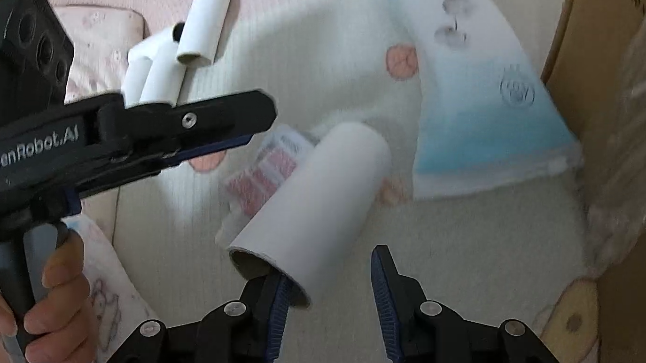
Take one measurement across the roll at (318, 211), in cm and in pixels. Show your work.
Actual span ≈ 4.2 cm
Opposite edges: (284, 182), (354, 241)
Apparent span = √((354 - 284)² + (241 - 182)²) = 92 px
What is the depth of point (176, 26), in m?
0.27
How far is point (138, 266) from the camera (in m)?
0.23
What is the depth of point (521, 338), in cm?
5.9
